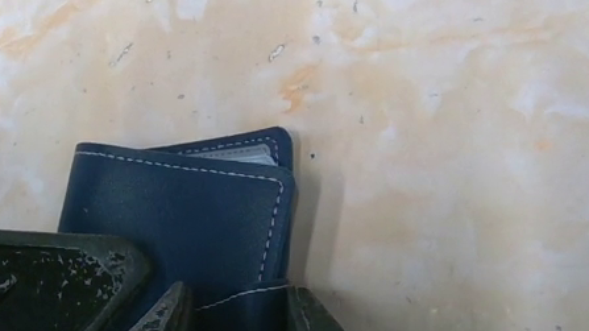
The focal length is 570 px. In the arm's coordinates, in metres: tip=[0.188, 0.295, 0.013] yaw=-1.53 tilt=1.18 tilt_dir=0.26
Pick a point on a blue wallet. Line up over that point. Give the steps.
Blue wallet: pixel (195, 199)
Going straight down, the gripper lands at: (244, 298)
Gap right in the image ≈ -0.011 m
Gap up in the image ≈ 0.026 m
Image right, in the arm's axes = (cos(yaw), sin(yaw)) = (cos(-1.53), sin(-1.53)) = (0.041, -0.999)
Image up, in the arm's axes = (-sin(yaw), cos(yaw)) = (0.999, 0.041)
Move = gap right · image right + gap up · image up = -0.011 · (0.041, -0.999) + 0.026 · (0.999, 0.041) = (0.026, 0.012) m
New position = tip + move = (0.188, 0.295) + (0.026, 0.012) = (0.214, 0.307) m
Distance to move = √(0.026² + 0.012²) = 0.029 m
Lined up before moving (within 0.02 m)? 0.029 ≥ 0.02, so no
